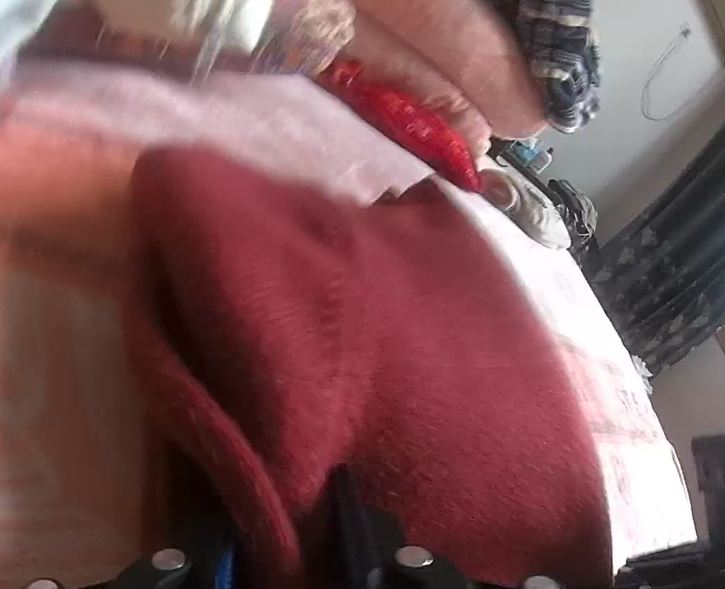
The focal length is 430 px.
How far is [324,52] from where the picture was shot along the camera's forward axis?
13.43 inches

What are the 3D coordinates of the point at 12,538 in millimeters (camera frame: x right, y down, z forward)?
(-101, 68, 77)

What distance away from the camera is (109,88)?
268 mm

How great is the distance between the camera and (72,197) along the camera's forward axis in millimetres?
178

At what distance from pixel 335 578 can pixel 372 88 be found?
655 millimetres

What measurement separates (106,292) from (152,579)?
0.438ft

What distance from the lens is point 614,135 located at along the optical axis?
209.1cm

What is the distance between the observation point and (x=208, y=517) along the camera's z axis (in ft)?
0.269

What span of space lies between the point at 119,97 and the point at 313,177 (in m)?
0.171

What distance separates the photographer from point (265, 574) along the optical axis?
0.250 ft

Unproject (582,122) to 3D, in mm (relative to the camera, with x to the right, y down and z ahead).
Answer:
(467, -370, 751)

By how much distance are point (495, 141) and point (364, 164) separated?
0.773 metres

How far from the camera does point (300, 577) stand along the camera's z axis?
78 mm

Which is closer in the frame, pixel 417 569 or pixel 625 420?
pixel 417 569

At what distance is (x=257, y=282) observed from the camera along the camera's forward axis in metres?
0.130

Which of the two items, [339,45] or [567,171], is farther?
[567,171]

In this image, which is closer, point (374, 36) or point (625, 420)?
point (625, 420)
